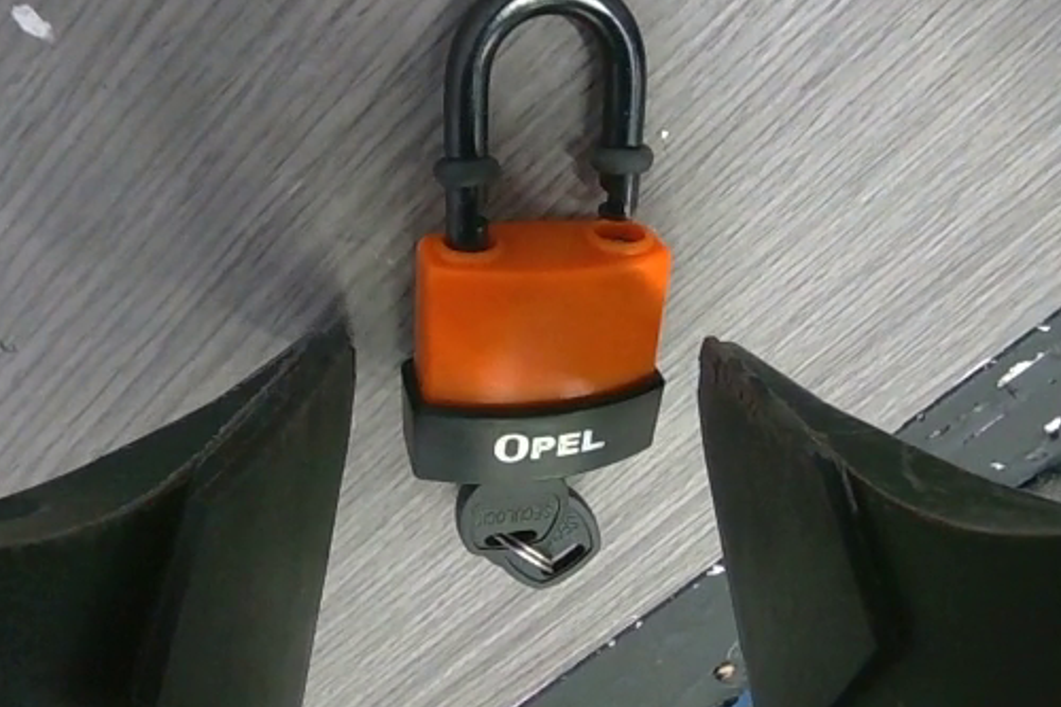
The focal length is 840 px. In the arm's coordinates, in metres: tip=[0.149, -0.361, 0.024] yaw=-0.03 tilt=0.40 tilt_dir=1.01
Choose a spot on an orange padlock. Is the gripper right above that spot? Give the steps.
Orange padlock: at (540, 311)
Spot straight below the gripper: (526, 356)
Gap right in the image ≈ 0.001 m
Gap up in the image ≈ 0.015 m
Image right, in the arm's axes = (cos(yaw), sin(yaw)) = (cos(-0.03), sin(-0.03)) = (1.000, -0.030)
Image up, in the arm's axes = (-sin(yaw), cos(yaw)) = (0.030, 1.000)
Move = gap right × image right + gap up × image up = 0.001 × (1.000, -0.030) + 0.015 × (0.030, 1.000) = (0.001, 0.015) m
New position = tip + move = (0.149, -0.361) + (0.001, 0.015) = (0.150, -0.346) m
Distance to move = √(0.001² + 0.015²) = 0.015 m
Lined up (within 0.02 m)? 0.015 < 0.02, so yes
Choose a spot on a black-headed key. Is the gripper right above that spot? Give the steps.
Black-headed key: at (531, 531)
Spot straight below the gripper: (526, 356)
Gap right in the image ≈ 0.000 m
Gap up in the image ≈ -0.045 m
Image right, in the arm's axes = (cos(yaw), sin(yaw)) = (cos(-0.03), sin(-0.03)) = (1.000, -0.030)
Image up, in the arm's axes = (-sin(yaw), cos(yaw)) = (0.030, 1.000)
Move = gap right × image right + gap up × image up = 0.000 × (1.000, -0.030) + (-0.045) × (0.030, 1.000) = (-0.001, -0.045) m
New position = tip + move = (0.149, -0.361) + (-0.001, -0.045) = (0.148, -0.406) m
Distance to move = √((-0.001)² + (-0.045)²) = 0.045 m
Lined up (within 0.02 m)? 0.045 ≥ 0.02, so no
